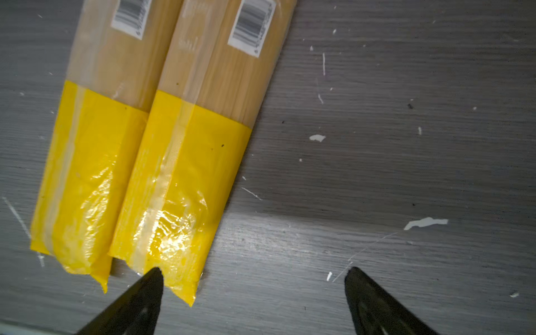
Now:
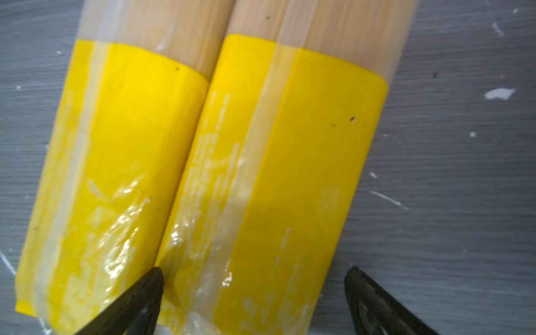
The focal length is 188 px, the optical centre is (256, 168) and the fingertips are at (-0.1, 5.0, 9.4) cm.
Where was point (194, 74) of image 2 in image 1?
[137, 110]
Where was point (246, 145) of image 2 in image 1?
[164, 157]
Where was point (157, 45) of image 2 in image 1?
[113, 94]
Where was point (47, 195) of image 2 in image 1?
[50, 177]
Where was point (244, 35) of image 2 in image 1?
[165, 92]
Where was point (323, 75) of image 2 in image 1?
[205, 120]
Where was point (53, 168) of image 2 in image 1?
[53, 160]
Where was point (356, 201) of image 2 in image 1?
[233, 193]
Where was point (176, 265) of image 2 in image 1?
[127, 223]
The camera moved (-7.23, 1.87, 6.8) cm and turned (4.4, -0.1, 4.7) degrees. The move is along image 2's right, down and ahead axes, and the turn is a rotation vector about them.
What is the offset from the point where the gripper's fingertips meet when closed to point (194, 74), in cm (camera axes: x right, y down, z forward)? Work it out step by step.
Same point in image 1: (137, 110)
Lens distortion: small
Without the rotation = (137, 110) rotated by (-4.4, 0.1, -4.7) degrees = (136, 135)
Parallax in y = 135 - 74 = 61 px
Pixels from centre = 135 - 168 = -33 px
Depth = (focal length * move down - pixels from centre * move ahead) / parallax = (188 * 1.87 - (-33) * 6.8) / 61 = (351.56 - (-224.4)) / 61 = 575.96 / 61 = 9.4 cm
Right of the camera: about -3.1 cm
Down from the camera: about -4.5 cm
Offset = (right, down, depth) - fingertips = (-3.1, -4.5, 9.4) - (-0.1, 5.0, 9.4) = (-3.0, -9.5, 0.0) cm
Between the fingers? no
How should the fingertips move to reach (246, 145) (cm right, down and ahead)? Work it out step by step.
Same point in image 1: (164, 157)
Lens distortion: small
Without the rotation = (164, 157) rotated by (-4.4, 0.1, -4.7) degrees = (164, 179)
Parallax in x = 164 - 246 = -82 px
Pixels from centre = 164 - 256 = -92 px
Depth = (focal length * move right - pixels from centre * move ahead) / parallax = (188 * (-7.23) - (-92) * 6.8) / (-82) = (-1359.24 - (-625.6)) / (-82) = -733.64 / (-82) = 8.9 cm
Right of the camera = (x - centre x) * depth / focal length = (246 - 256) * 8.9 / 188 = -0.5 cm
Down from the camera = (y - centre y) * depth / focal length = (145 - 168) * 8.9 / 188 = -1.1 cm
Offset = (right, down, depth) - fingertips = (-0.5, -1.1, 8.9) - (-0.1, 5.0, 9.4) = (-0.4, -6.1, -0.5) cm
Between the fingers? no
